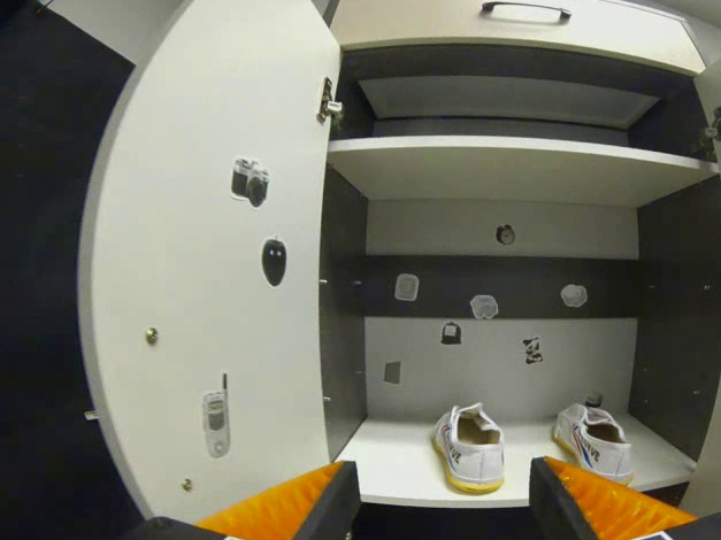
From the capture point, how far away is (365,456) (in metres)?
0.45

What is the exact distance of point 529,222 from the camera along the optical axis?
567mm

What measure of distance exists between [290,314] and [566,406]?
1.722 feet

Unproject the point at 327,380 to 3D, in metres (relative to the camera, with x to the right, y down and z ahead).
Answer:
(-0.045, 0.151, 0.429)

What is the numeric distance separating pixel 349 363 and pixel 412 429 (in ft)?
0.56

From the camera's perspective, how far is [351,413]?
522mm

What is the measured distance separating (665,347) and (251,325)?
55.6 cm

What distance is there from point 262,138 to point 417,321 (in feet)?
1.45

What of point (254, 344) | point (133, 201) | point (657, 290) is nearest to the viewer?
point (133, 201)

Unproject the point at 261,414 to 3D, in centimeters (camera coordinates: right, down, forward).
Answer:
(-7.9, 11.9, 25.0)

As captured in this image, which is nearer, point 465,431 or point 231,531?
point 231,531

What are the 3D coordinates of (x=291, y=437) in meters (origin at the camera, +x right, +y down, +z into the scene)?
(-0.067, 0.162, 0.289)

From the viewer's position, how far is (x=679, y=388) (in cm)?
34.3

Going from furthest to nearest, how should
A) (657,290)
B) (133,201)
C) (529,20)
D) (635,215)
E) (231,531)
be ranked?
(635,215), (657,290), (529,20), (133,201), (231,531)

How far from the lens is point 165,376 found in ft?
0.54

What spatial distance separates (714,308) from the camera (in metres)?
0.29

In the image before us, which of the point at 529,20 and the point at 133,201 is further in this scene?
the point at 529,20

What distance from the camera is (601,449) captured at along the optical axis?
29.1 centimetres

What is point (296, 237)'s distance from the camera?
0.32m

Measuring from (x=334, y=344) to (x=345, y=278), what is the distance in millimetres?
111

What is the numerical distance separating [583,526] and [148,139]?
0.804ft

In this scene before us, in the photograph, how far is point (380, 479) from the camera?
38.3 cm
